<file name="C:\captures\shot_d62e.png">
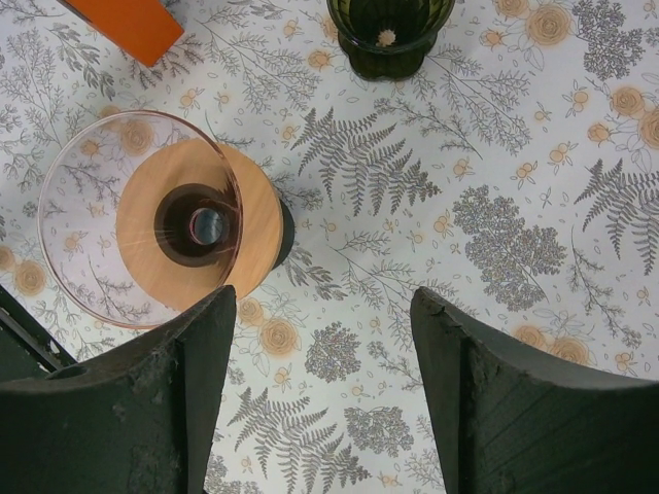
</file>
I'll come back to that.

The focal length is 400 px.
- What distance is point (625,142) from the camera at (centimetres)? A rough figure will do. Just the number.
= 39
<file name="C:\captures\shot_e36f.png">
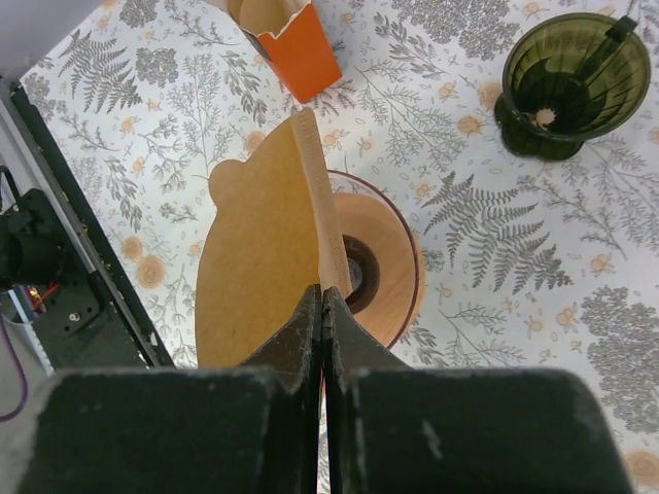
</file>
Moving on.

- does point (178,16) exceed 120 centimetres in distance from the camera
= no
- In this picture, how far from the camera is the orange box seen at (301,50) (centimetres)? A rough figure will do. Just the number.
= 37
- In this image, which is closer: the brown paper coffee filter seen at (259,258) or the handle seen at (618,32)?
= brown paper coffee filter
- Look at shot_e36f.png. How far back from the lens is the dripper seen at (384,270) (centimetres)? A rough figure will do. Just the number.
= 28
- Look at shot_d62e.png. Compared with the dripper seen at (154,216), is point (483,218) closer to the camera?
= no
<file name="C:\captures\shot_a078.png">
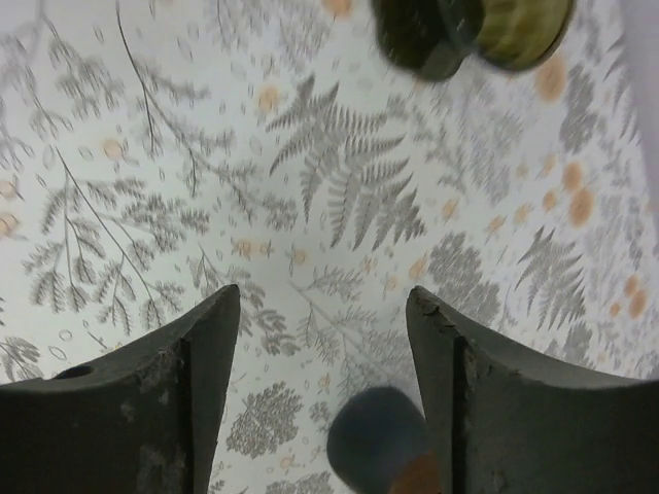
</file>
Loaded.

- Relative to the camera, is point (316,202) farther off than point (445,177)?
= no
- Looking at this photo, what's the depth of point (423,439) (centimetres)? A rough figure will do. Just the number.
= 31
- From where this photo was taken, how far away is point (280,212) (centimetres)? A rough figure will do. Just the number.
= 28
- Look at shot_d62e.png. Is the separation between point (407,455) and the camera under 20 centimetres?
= no
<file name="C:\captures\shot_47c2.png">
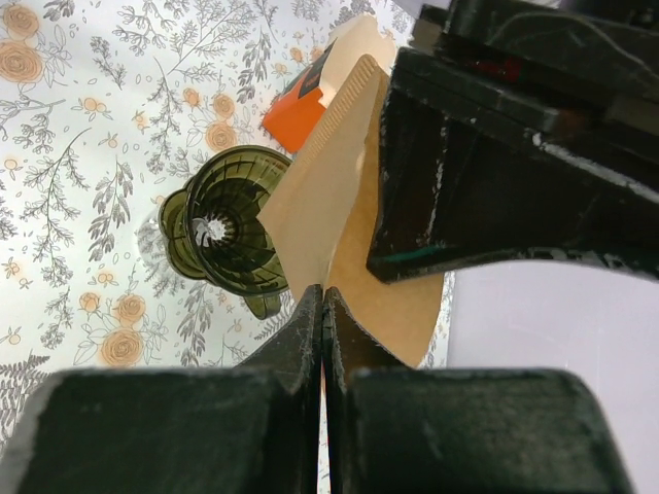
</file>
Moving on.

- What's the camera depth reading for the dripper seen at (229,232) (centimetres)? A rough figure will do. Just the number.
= 35
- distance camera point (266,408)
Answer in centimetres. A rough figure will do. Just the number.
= 4
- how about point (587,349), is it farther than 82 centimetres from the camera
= no
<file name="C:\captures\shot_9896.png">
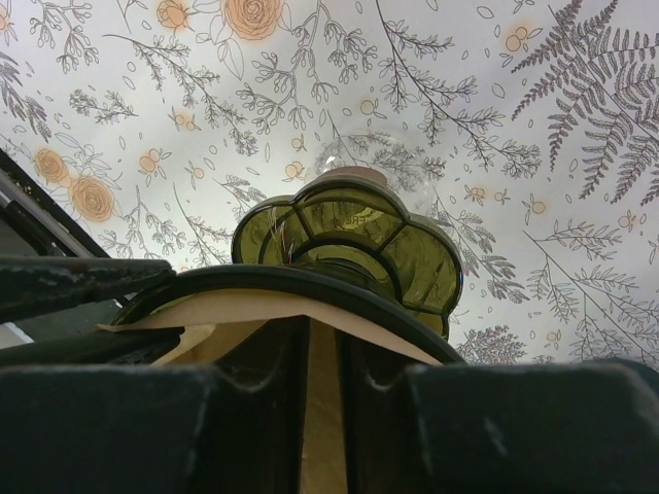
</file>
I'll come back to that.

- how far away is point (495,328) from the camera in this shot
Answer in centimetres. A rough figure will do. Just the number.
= 32
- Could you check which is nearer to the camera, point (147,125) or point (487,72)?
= point (487,72)
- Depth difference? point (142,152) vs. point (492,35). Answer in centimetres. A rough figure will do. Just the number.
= 7
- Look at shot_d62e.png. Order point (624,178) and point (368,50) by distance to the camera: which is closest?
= point (368,50)
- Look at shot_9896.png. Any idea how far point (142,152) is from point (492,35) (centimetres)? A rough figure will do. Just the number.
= 26
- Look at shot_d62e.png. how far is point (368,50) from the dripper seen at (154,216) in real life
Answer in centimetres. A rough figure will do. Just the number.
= 21
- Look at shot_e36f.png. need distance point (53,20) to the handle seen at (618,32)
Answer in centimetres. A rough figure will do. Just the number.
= 69
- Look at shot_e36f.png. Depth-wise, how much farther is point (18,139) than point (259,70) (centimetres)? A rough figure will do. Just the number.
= 8
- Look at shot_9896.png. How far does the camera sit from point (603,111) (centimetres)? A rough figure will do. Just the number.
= 24
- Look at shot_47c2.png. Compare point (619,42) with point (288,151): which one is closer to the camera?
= point (619,42)
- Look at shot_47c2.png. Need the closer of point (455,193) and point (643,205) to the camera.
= point (643,205)
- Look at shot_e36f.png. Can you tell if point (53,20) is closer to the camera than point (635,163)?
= no
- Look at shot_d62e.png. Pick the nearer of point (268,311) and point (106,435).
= point (106,435)
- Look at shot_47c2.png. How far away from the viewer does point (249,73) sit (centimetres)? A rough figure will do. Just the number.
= 51
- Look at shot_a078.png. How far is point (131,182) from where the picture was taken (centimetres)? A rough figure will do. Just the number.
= 23
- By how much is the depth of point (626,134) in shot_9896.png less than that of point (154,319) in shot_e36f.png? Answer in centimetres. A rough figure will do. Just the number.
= 23
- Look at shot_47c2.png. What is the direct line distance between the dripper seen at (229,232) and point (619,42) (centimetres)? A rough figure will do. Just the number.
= 31
